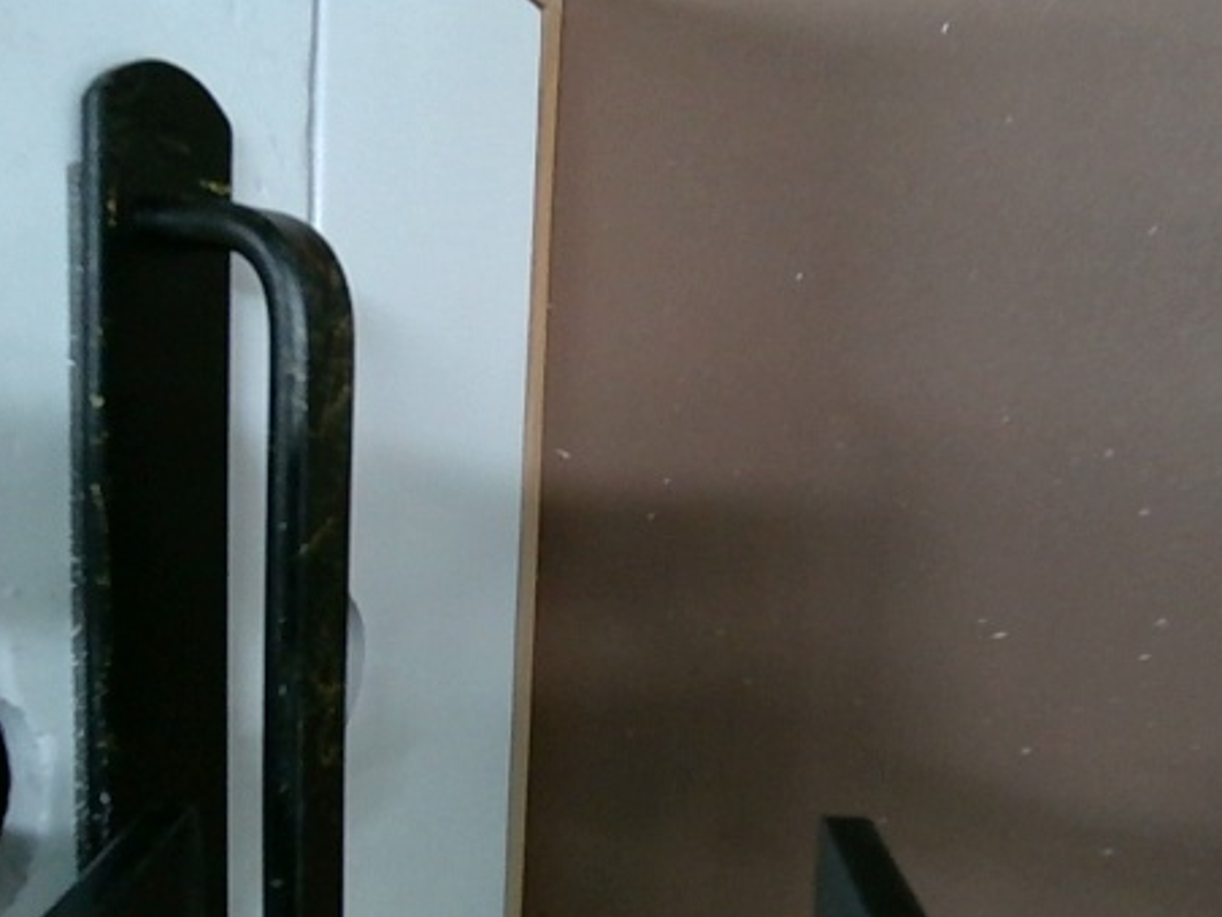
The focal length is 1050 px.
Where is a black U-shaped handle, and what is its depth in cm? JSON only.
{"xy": [163, 223], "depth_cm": 15.0}
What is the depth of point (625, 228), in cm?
29.7
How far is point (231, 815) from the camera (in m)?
0.179
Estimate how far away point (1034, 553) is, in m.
0.262
